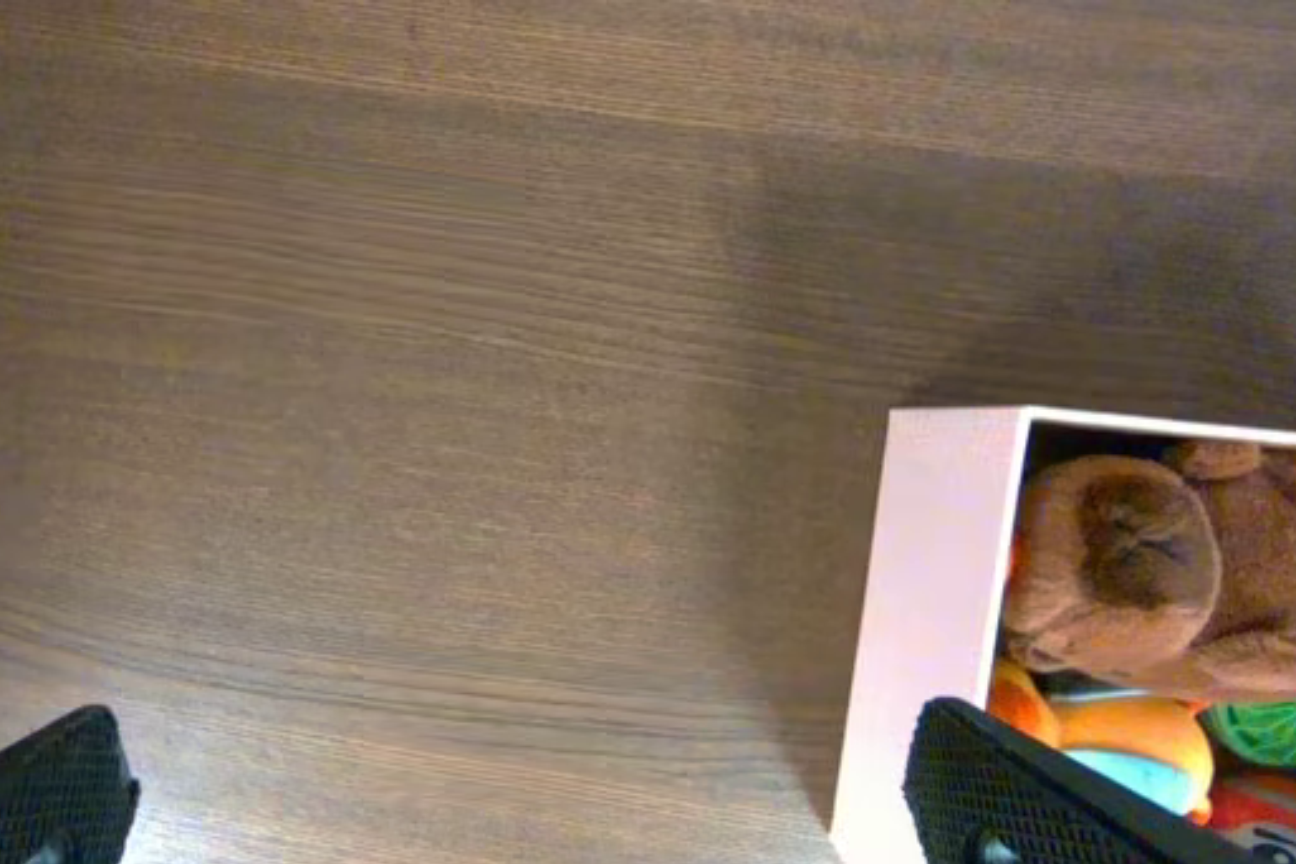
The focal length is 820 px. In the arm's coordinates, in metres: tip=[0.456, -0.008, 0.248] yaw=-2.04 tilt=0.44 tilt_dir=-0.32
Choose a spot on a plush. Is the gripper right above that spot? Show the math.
Plush: at (1168, 597)
Where the gripper would land: (575, 525)
Error right in the picture ≈ 0.179 m
Error up in the picture ≈ -0.009 m
Picture right, in the arm's axes = (cos(yaw), sin(yaw)) = (cos(-2.04), sin(-2.04)) = (-0.452, -0.892)
Picture up, in the arm's axes = (-sin(yaw), cos(yaw)) = (0.892, -0.452)
Move = error right · picture right + error up · picture up = 0.179 · (-0.452, -0.892) + (-0.009) · (0.892, -0.452) = (-0.089, -0.156) m
Target = tip + move = (0.456, -0.008) + (-0.089, -0.156) = (0.367, -0.164) m
Distance to move = √((-0.089)² + (-0.156)²) = 0.180 m
Lined up (within 0.02 m)? 0.180 ≥ 0.02, so no
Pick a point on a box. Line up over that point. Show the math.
Box: at (956, 450)
Where the gripper would land: (575, 525)
Error right in the picture ≈ 0.130 m
Error up in the picture ≈ 0.034 m
Picture right, in the arm's axes = (cos(yaw), sin(yaw)) = (cos(-2.04), sin(-2.04)) = (-0.452, -0.892)
Picture up, in the arm's axes = (-sin(yaw), cos(yaw)) = (0.892, -0.452)
Move = error right · picture right + error up · picture up = 0.130 · (-0.452, -0.892) + 0.034 · (0.892, -0.452) = (-0.028, -0.131) m
Target = tip + move = (0.456, -0.008) + (-0.028, -0.131) = (0.428, -0.139) m
Distance to move = √((-0.028)² + (-0.131)²) = 0.134 m
Lined up to begin with (within 0.02 m)? 0.134 ≥ 0.02, so no
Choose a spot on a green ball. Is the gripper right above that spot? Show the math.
Green ball: at (1274, 733)
Where the gripper would land: (575, 525)
Error right in the picture ≈ 0.266 m
Error up in the picture ≈ -0.072 m
Picture right, in the arm's axes = (cos(yaw), sin(yaw)) = (cos(-2.04), sin(-2.04)) = (-0.452, -0.892)
Picture up, in the arm's axes = (-sin(yaw), cos(yaw)) = (0.892, -0.452)
Move = error right · picture right + error up · picture up = 0.266 · (-0.452, -0.892) + (-0.072) · (0.892, -0.452) = (-0.184, -0.205) m
Target = tip + move = (0.456, -0.008) + (-0.184, -0.205) = (0.272, -0.213) m
Distance to move = √((-0.184)² + (-0.205)²) = 0.275 m
Lined up (within 0.02 m)? 0.275 ≥ 0.02, so no
